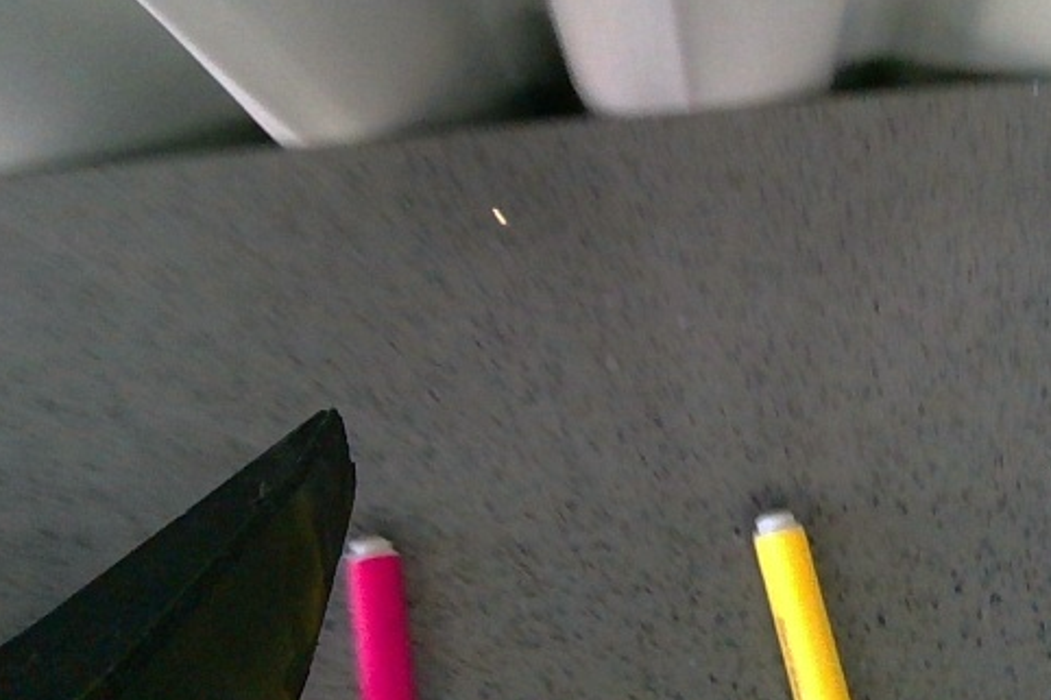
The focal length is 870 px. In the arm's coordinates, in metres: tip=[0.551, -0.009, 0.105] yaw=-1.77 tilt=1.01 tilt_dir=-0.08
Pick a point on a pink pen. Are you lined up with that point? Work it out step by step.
Pink pen: at (384, 650)
Going straight down, the gripper lands at: (746, 600)
Gap right in the picture: about -0.111 m
Gap up in the picture: about -0.016 m
Picture right, in the arm's axes = (cos(yaw), sin(yaw)) = (cos(-1.77), sin(-1.77)) = (-0.198, -0.980)
Picture up, in the arm's axes = (-sin(yaw), cos(yaw)) = (0.980, -0.198)
Move = gap right * picture right + gap up * picture up = -0.111 * (-0.198, -0.980) + (-0.016) * (0.980, -0.198) = (0.006, 0.112) m
Goal = tip + move = (0.551, -0.009) + (0.006, 0.112) = (0.557, 0.103) m
Distance to move = sqrt(0.006^2 + 0.112^2) = 0.112 m
Lined up (within 0.02 m)? 0.112 >= 0.02, so no
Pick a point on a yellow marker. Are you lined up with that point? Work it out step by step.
Yellow marker: at (803, 642)
Going straight down, the gripper lands at: (746, 600)
Gap right in the picture: about 0.017 m
Gap up in the picture: about -0.012 m
Picture right, in the arm's axes = (cos(yaw), sin(yaw)) = (cos(-1.77), sin(-1.77)) = (-0.198, -0.980)
Picture up, in the arm's axes = (-sin(yaw), cos(yaw)) = (0.980, -0.198)
Move = gap right * picture right + gap up * picture up = 0.017 * (-0.198, -0.980) + (-0.012) * (0.980, -0.198) = (-0.015, -0.014) m
Goal = tip + move = (0.551, -0.009) + (-0.015, -0.014) = (0.536, -0.023) m
Distance to move = sqrt((-0.015)^2 + (-0.014)^2) = 0.021 m
Lined up (within 0.02 m)? 0.021 >= 0.02, so no
